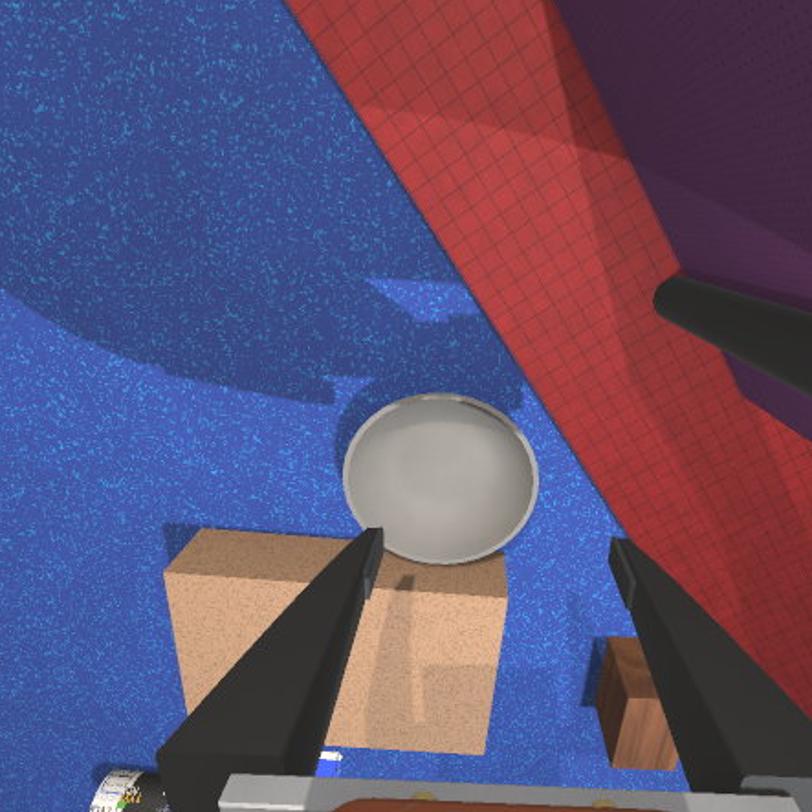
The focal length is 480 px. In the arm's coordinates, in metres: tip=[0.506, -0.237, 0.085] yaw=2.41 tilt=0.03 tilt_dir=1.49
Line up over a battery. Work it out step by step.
Battery: pixel (131, 801)
Spot straight below the gripper: (489, 436)
Error right in the picture ≈ -0.257 m
Error up in the picture ≈ -0.302 m
Picture right, in the arm's axes = (cos(yaw), sin(yaw)) = (cos(2.41), sin(2.41)) = (-0.744, 0.668)
Picture up, in the arm's axes = (-sin(yaw), cos(yaw)) = (-0.668, -0.744)
Move = error right · picture right + error up · picture up = -0.257 · (-0.744, 0.668) + (-0.302) · (-0.668, -0.744) = (0.393, 0.053) m
Goal = tip + move = (0.506, -0.237) + (0.393, 0.053) = (0.899, -0.184) m
Distance to move = √(0.393² + 0.053²) = 0.397 m
Already lined up (within 0.02 m)? 0.397 ≥ 0.02, so no
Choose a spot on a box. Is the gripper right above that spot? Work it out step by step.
Box: pixel (398, 649)
Spot straight below the gripper: (489, 436)
Error right in the picture ≈ -0.050 m
Error up in the picture ≈ -0.124 m
Picture right, in the arm's axes = (cos(yaw), sin(yaw)) = (cos(2.41), sin(2.41)) = (-0.744, 0.668)
Picture up, in the arm's axes = (-sin(yaw), cos(yaw)) = (-0.668, -0.744)
Move = error right · picture right + error up · picture up = -0.050 · (-0.744, 0.668) + (-0.124) · (-0.668, -0.744) = (0.120, 0.059) m
Goal = tip + move = (0.506, -0.237) + (0.120, 0.059) = (0.626, -0.178) m
Distance to move = √(0.120² + 0.059²) = 0.134 m
Lined up (within 0.02 m)? 0.134 ≥ 0.02, so no
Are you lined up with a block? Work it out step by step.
Block: pixel (631, 710)
Spot straight below the gripper: (489, 436)
Error right in the picture ≈ 0.094 m
Error up in the picture ≈ -0.164 m
Picture right, in the arm's axes = (cos(yaw), sin(yaw)) = (cos(2.41), sin(2.41)) = (-0.744, 0.668)
Picture up, in the arm's axes = (-sin(yaw), cos(yaw)) = (-0.668, -0.744)
Move = error right · picture right + error up · picture up = 0.094 · (-0.744, 0.668) + (-0.164) · (-0.668, -0.744) = (0.040, 0.185) m
Goal = tip + move = (0.506, -0.237) + (0.040, 0.185) = (0.546, -0.052) m
Distance to move = √(0.040² + 0.185²) = 0.189 m
Lined up (within 0.02 m)? 0.189 ≥ 0.02, so no
